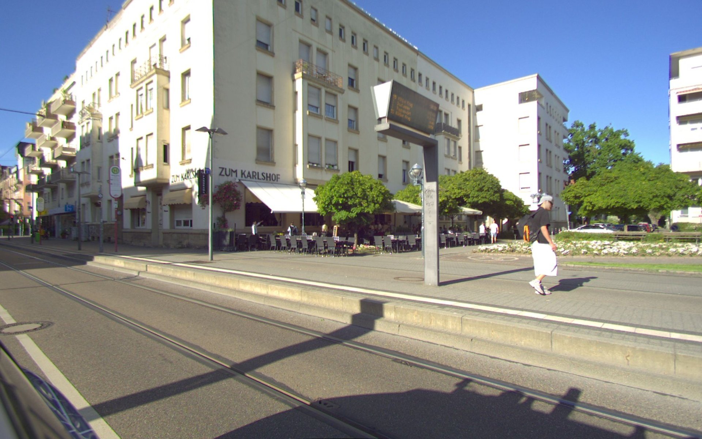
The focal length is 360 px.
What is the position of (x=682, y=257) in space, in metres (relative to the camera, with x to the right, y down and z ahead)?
(12.51, 1.42, 13.56)

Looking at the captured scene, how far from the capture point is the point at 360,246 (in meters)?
21.6

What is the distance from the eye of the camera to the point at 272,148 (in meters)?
23.1

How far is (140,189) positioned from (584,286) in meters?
28.0

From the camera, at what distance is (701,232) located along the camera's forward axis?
30048mm

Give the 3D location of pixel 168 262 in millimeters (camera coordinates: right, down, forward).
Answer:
(-5990, 1454, 12360)

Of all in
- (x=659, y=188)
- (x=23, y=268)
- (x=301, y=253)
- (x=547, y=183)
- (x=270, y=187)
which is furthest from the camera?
(x=547, y=183)

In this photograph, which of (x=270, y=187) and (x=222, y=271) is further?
(x=270, y=187)

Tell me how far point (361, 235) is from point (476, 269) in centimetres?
1213

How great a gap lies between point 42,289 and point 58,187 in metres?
50.0

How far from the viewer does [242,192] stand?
2130 centimetres

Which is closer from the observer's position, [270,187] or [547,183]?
[270,187]

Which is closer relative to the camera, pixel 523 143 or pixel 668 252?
pixel 668 252

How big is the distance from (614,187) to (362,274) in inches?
1069

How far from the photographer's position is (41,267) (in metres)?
14.3

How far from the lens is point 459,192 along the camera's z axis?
30.9 meters

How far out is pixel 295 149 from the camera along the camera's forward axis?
24408 mm

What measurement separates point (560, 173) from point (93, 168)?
56.4 metres

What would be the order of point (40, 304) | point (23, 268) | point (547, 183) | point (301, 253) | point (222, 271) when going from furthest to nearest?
point (547, 183), point (301, 253), point (23, 268), point (222, 271), point (40, 304)

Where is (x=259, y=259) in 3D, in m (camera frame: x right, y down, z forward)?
(-3.43, 1.59, 14.57)

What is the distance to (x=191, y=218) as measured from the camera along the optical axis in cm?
2156

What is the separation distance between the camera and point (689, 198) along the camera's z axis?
26.1 m

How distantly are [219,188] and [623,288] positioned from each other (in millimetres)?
17692
